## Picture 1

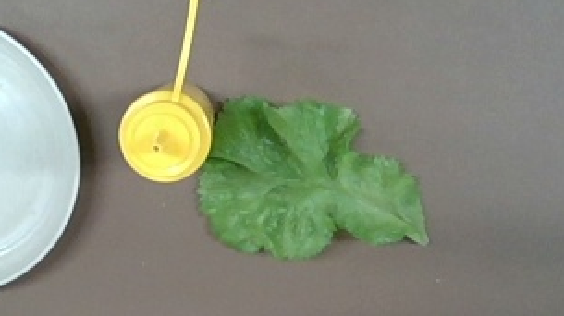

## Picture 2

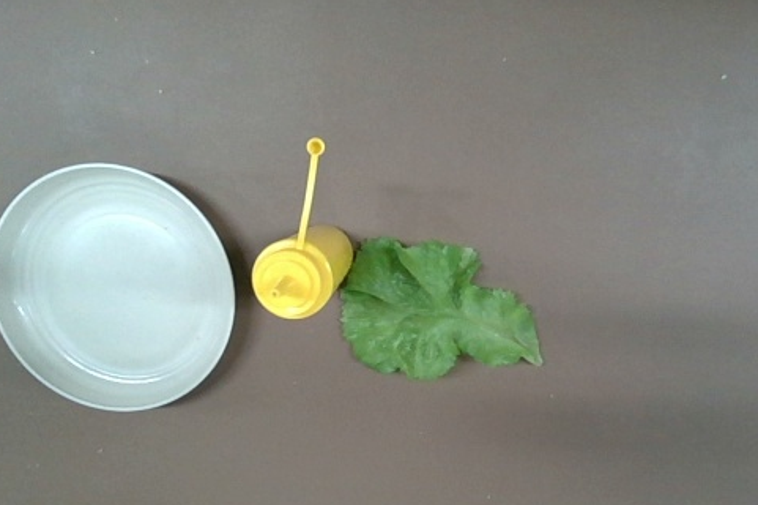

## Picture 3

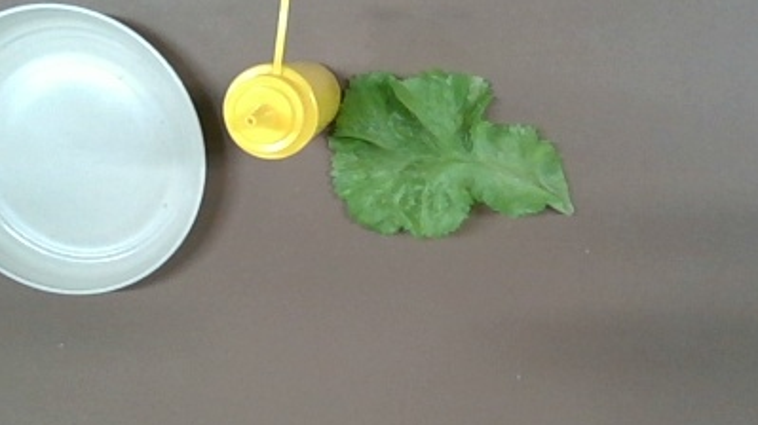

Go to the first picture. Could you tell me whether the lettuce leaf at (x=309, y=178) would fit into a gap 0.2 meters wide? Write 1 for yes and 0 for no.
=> 1
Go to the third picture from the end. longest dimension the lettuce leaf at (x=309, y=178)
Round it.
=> 0.15 meters
